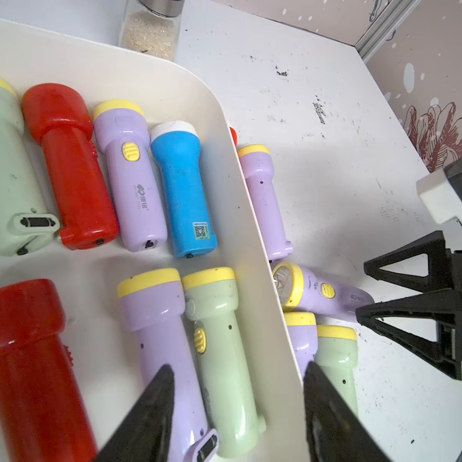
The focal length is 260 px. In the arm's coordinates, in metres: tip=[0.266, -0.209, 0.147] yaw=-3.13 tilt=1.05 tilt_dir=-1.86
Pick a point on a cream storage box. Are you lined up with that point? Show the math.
Cream storage box: pixel (253, 224)
Spot straight below the gripper: (159, 376)
Error right in the picture ≈ 0.042 m
Error up in the picture ≈ 0.097 m
Picture right, in the arm's axes = (cos(yaw), sin(yaw)) = (cos(-3.13), sin(-3.13)) = (-1.000, -0.012)
Picture up, in the arm's axes = (-sin(yaw), cos(yaw)) = (0.012, -1.000)
Move = error right · picture right + error up · picture up = 0.042 · (-1.000, -0.012) + 0.097 · (0.012, -1.000) = (-0.041, -0.098) m
Target = tip + move = (0.266, -0.209) + (-0.041, -0.098) = (0.225, -0.307) m
Distance to move = √((-0.041)² + (-0.098)²) = 0.106 m
Lined up (within 0.02 m)? 0.106 ≥ 0.02, so no
